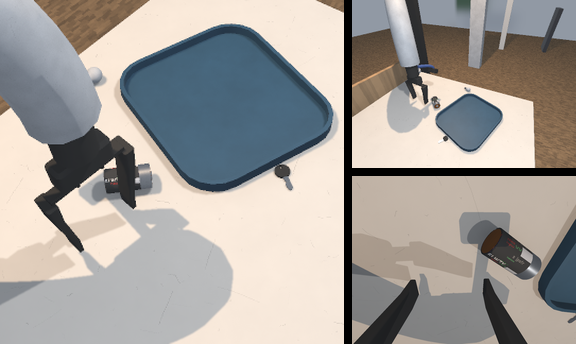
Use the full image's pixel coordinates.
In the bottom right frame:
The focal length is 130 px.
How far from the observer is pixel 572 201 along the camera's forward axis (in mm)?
135

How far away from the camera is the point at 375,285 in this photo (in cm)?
17.5

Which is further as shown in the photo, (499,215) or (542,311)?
(542,311)

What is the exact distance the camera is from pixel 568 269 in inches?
6.90

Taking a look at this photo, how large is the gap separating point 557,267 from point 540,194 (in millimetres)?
90

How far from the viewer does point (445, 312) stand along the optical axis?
21.0 cm

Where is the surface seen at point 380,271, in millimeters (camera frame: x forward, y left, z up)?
(164, 109, -15)

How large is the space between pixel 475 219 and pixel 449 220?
0.03 meters

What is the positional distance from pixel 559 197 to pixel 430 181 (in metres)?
0.13

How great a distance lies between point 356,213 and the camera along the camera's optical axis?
12.9 centimetres

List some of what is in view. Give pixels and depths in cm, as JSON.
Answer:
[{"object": "battery", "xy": [511, 254], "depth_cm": 12.5}]

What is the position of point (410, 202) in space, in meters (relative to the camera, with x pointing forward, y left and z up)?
(0.127, 0.053, 0.058)

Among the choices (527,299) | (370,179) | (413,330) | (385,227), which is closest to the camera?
(370,179)

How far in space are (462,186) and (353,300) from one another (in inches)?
8.56

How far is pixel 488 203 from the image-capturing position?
131 mm

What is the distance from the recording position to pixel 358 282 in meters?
0.17

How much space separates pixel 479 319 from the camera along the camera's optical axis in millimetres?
223

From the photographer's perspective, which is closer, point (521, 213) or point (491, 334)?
point (521, 213)
